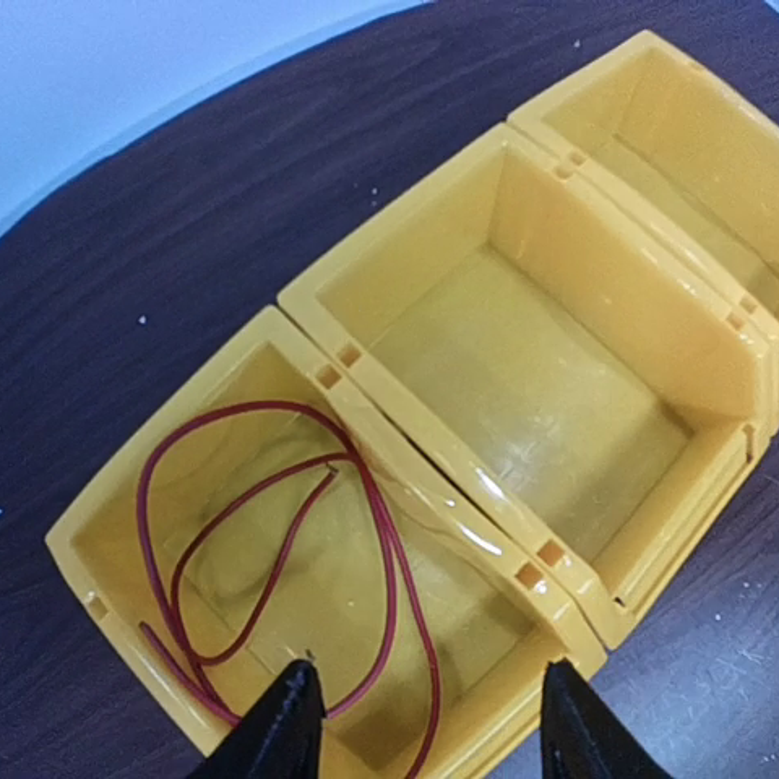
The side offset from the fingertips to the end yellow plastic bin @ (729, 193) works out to 169 mm to the right.
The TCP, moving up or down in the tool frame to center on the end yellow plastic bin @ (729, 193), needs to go 89 mm up.
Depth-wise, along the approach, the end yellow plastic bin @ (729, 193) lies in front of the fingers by 225 mm.
